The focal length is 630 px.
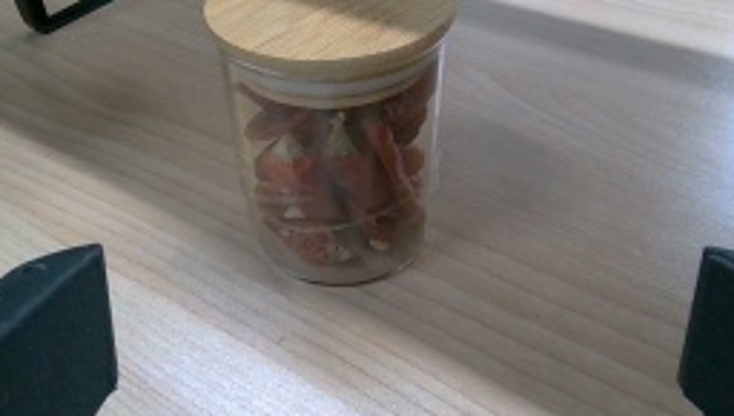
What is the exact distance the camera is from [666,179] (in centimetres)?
25.0

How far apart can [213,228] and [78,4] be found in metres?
0.221

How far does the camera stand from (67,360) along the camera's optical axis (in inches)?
3.02

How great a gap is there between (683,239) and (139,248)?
0.195m

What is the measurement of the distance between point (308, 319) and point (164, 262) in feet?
0.191

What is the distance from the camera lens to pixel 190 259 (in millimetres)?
219

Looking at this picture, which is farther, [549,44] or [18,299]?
[549,44]

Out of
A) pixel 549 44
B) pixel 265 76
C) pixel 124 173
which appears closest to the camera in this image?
pixel 265 76

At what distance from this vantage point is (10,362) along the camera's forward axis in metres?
0.064

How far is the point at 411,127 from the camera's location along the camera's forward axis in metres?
0.179

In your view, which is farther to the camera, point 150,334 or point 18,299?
point 150,334

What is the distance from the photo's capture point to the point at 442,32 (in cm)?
16.4

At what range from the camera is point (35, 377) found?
69 millimetres

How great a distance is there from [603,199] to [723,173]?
0.174 ft

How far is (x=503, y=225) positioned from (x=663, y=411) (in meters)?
0.082

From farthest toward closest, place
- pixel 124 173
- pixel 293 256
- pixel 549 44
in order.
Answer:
pixel 549 44
pixel 124 173
pixel 293 256

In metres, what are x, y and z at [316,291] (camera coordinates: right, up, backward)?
(-0.017, -0.028, -0.208)

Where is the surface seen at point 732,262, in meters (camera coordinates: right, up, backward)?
(0.050, -0.008, -0.087)

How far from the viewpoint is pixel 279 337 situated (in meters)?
0.194

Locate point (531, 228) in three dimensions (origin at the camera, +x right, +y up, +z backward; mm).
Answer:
(60, -8, -230)

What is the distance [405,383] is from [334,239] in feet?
0.160

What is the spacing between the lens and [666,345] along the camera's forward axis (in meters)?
0.191
